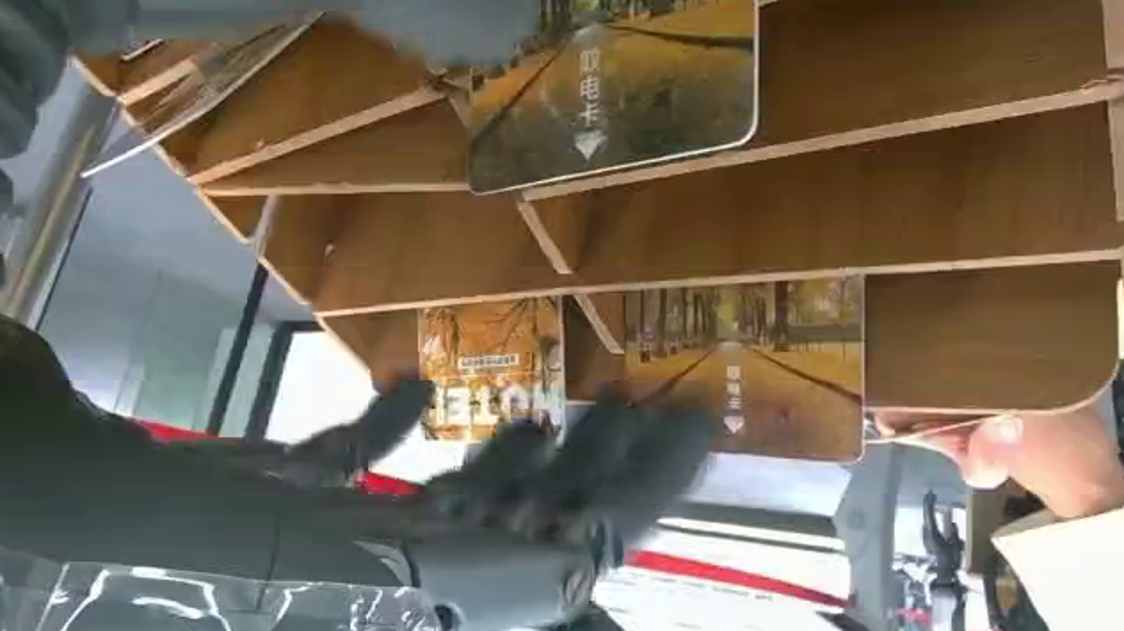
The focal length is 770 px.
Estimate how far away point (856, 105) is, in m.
0.113
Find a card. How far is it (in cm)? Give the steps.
Pixel: (742, 349)
Opposite edges: (626, 369), (863, 369)
Apparent size = 863 - 626 = 237 px
True size ≈ 5.1 cm
Depth = focal length × true size / apparent size = 770 × 5.1 / 237 = 16.6 cm
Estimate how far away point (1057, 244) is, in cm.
11.1
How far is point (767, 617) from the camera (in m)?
6.099
